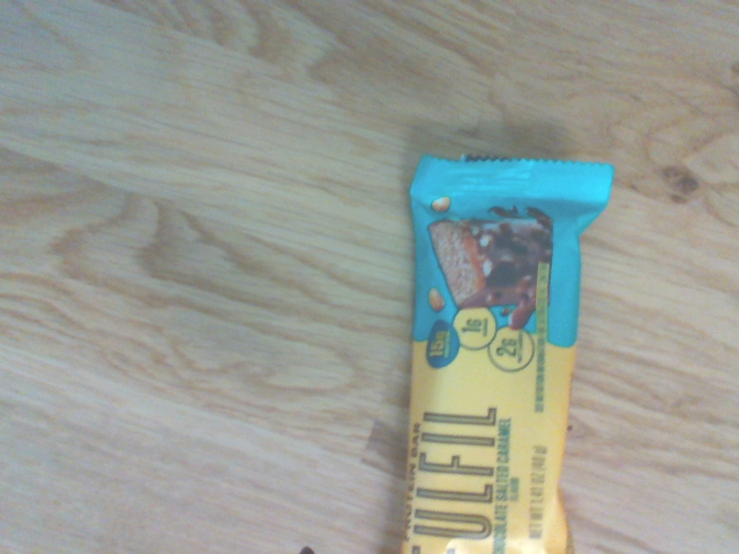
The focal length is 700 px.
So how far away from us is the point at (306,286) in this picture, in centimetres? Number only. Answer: 20.2
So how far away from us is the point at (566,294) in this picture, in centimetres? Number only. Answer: 18.5
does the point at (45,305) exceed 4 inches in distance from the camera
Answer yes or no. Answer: Yes
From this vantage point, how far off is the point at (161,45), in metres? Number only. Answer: 0.208
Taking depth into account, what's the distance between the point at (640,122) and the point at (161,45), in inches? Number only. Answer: 5.7
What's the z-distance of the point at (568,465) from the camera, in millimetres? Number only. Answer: 199
